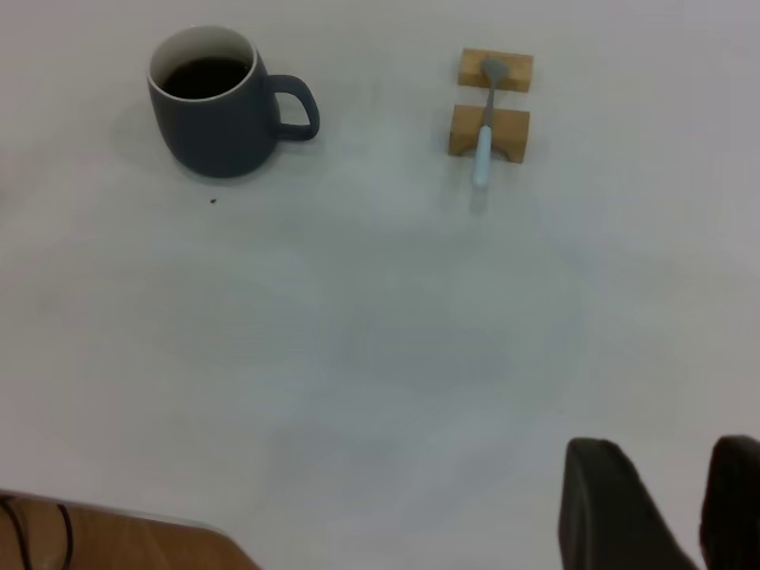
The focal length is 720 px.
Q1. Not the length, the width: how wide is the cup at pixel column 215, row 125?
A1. Approx. 9.5 centimeters

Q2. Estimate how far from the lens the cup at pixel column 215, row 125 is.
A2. Approx. 53.3 centimeters

